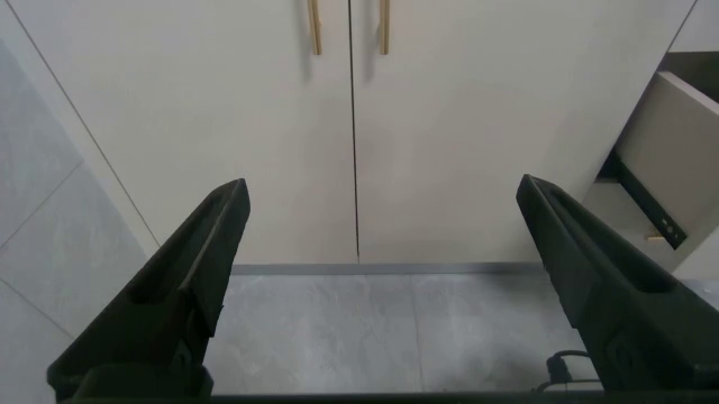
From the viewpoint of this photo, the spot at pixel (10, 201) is 44.4 centimeters away.
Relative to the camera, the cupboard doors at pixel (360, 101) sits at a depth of 51.0 centimeters.
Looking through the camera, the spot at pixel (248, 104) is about 50.8 centimeters away.
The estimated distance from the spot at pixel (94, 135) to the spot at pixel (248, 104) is 23.9 centimeters.
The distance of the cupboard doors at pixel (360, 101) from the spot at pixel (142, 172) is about 37.1 centimeters.
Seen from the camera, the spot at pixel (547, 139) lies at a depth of 55.8 centimeters.
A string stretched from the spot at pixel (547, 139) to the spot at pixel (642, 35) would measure 16.8 centimeters.
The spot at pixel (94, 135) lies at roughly 53.1 centimeters from the camera.
